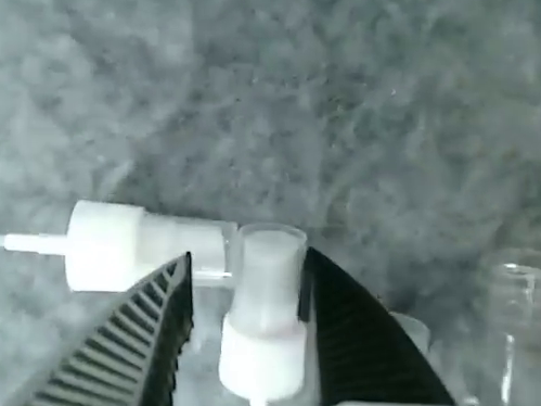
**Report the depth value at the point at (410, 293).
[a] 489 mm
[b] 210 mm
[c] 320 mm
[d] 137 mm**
[d] 137 mm

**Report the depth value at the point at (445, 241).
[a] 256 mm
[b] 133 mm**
[b] 133 mm

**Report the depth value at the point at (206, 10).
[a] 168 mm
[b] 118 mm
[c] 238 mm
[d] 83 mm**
[b] 118 mm

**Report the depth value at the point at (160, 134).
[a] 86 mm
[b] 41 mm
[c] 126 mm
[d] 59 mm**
[c] 126 mm

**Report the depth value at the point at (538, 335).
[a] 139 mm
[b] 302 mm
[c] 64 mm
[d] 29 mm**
[a] 139 mm

